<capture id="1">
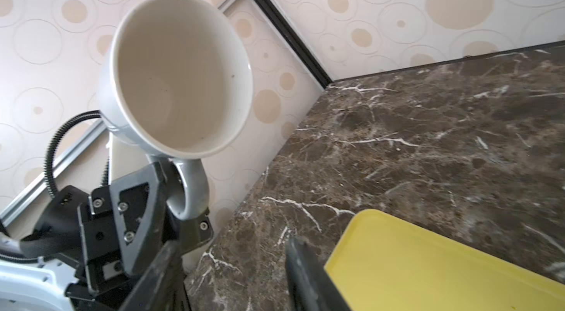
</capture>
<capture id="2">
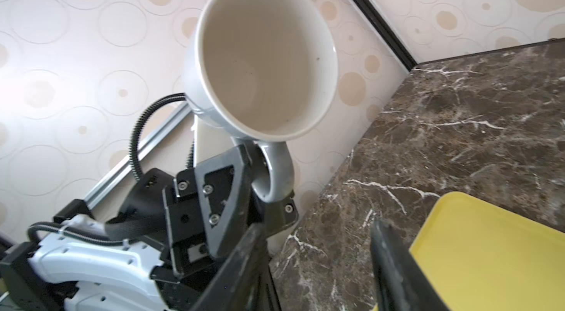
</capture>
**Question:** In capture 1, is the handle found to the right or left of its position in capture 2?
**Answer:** left

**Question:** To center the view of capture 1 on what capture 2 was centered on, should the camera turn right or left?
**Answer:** left

